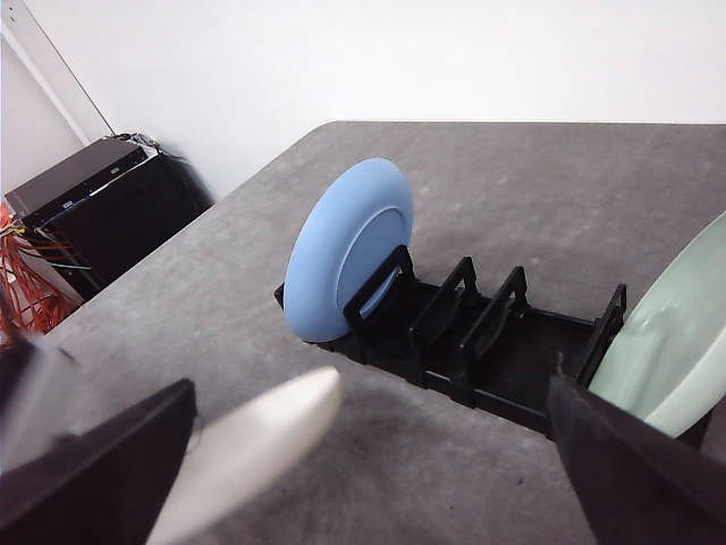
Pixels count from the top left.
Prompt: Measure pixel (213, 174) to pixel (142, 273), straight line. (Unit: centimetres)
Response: 87.6 centimetres.

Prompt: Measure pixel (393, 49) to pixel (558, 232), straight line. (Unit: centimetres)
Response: 48.5 centimetres.

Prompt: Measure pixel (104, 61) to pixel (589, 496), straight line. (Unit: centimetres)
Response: 192.5 centimetres.

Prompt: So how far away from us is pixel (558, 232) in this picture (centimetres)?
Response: 59.2 centimetres.

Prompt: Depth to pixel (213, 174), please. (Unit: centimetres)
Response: 168.5 centimetres.

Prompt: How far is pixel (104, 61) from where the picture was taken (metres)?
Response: 1.648 metres.

